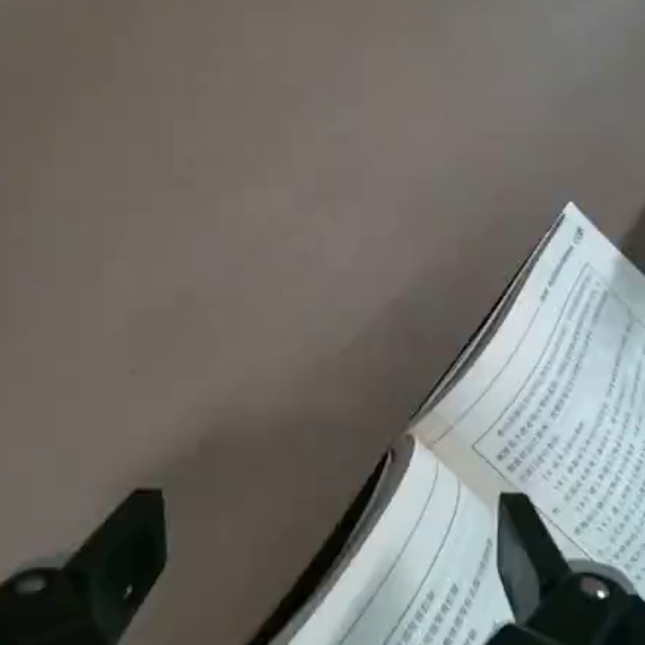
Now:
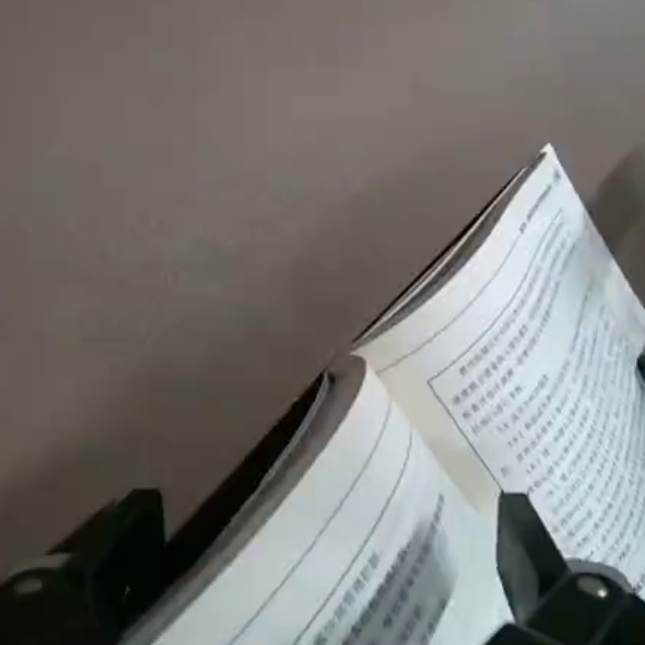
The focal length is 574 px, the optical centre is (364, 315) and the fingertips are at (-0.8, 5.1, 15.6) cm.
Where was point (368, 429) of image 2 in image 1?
[419, 492]
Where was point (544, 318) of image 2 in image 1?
[574, 372]
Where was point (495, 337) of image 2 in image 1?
[526, 400]
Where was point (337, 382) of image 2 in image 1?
[395, 460]
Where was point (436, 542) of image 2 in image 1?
[486, 577]
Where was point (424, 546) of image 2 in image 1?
[475, 581]
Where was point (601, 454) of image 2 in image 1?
out of view
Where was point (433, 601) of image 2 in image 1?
[486, 624]
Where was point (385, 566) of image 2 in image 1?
[440, 599]
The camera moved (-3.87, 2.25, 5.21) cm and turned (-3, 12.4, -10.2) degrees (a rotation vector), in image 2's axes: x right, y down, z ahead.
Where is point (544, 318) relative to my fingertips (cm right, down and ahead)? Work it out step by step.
In image 1: (574, 372)
Lens distortion: small
Corrected for the turn = (574, 372) rotated by (3, -12.4, 10.2) degrees = (432, 363)
Shift in x = 432 - 544 = -112 px
Pixels from centre = 432 - 364 = 68 px
Depth = (focal length * move right - pixels from centre * move ahead) / shift = (574 * (-3.87) - 68 * 5.21) / (-112) = (-2221.38 - 354.28) / (-112) = -2575.66 / (-112) = 23.0 cm
Right of the camera = (x - centre x) * depth / focal length = (544 - 364) * 23.0 / 574 = 7.2 cm
Down from the camera = (y - centre y) * depth / focal length = (318 - 315) * 23.0 / 574 = 0.1 cm
From the fingertips = (right, down, depth) - fingertips = (7.2, 0.1, 23.0) - (-0.8, 5.1, 15.6) = (8.0, -5.0, 7.4) cm
Between the fingers? no
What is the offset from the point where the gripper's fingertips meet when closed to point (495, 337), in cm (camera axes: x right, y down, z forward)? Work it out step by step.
In image 1: (526, 400)
Lens distortion: small
Corrected for the turn = (526, 400) rotated by (3, -12.4, 10.2) degrees = (384, 383)
Shift in x = 384 - 495 = -111 px
Pixels from centre = 384 - 364 = 20 px
Depth = (focal length * move right - pixels from centre * move ahead) / shift = (574 * (-3.87) - 20 * 5.21) / (-111) = (-2221.38 - 104.2) / (-111) = -2325.58 / (-111) = 21.0 cm
Right of the camera = (x - centre x) * depth / focal length = (495 - 364) * 21.0 / 574 = 4.8 cm
Down from the camera = (y - centre y) * depth / focal length = (337 - 315) * 21.0 / 574 = 0.8 cm
From the fingertips = (right, down, depth) - fingertips = (4.8, 0.8, 21.0) - (-0.8, 5.1, 15.6) = (5.6, -4.3, 5.4) cm
Between the fingers? no
